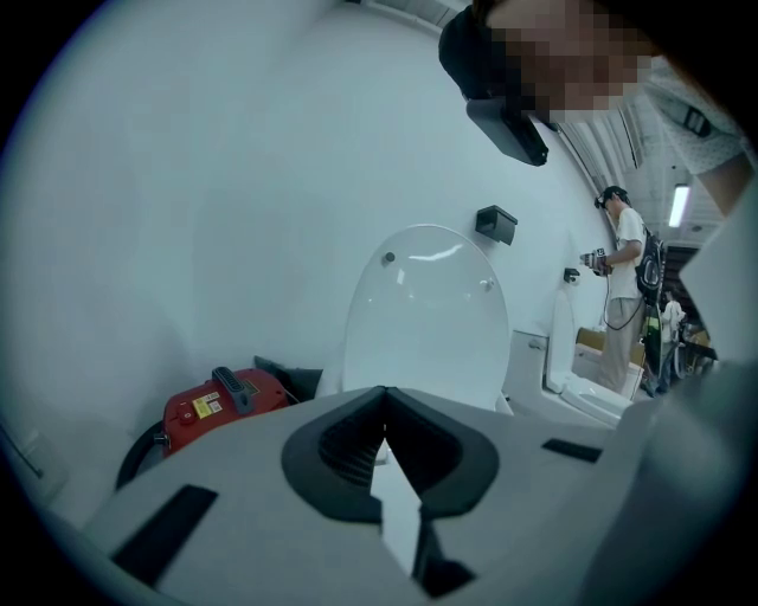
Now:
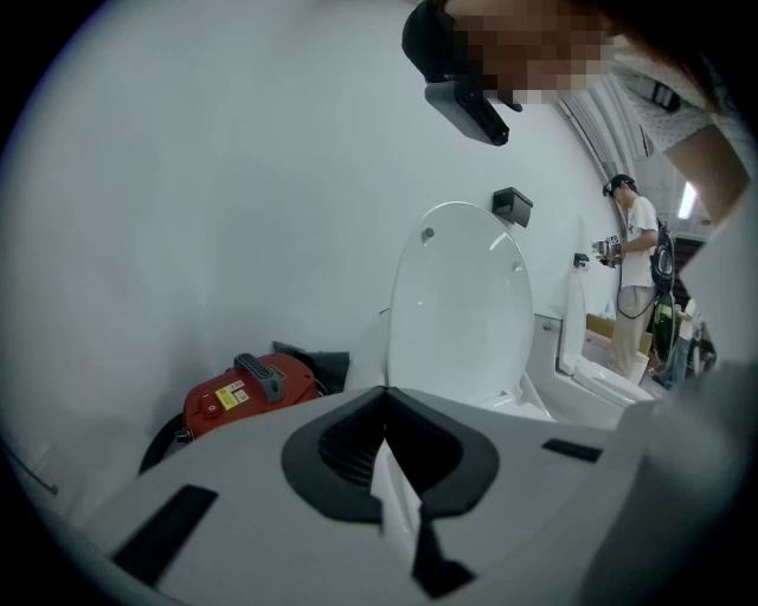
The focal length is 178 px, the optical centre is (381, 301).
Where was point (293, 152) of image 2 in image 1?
[279, 172]
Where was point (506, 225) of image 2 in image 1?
[484, 244]
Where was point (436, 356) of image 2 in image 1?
[397, 378]
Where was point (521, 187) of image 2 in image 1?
[504, 205]
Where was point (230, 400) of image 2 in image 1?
[204, 410]
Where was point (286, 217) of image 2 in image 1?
[269, 235]
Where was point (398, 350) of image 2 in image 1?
[354, 372]
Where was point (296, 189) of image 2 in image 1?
[280, 209]
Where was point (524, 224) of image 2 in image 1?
[508, 241]
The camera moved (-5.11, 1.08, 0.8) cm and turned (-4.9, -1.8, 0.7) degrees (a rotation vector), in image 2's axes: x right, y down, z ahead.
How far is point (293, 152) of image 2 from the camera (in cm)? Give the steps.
Same point in image 1: (279, 172)
Lens distortion: too large to triangulate
Depth by eye ≈ 43.8 cm
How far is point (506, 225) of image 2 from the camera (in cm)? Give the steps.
Same point in image 1: (484, 244)
Lens distortion: too large to triangulate
Depth by eye ≈ 69.3 cm
